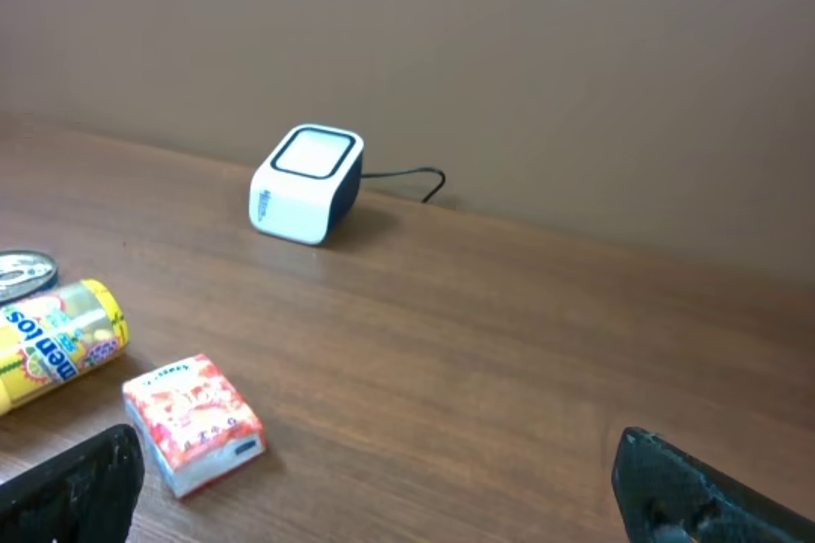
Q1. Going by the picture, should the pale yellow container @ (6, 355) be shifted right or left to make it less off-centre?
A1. Right

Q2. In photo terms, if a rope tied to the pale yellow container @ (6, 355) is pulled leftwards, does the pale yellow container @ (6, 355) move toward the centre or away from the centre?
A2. Away from the centre

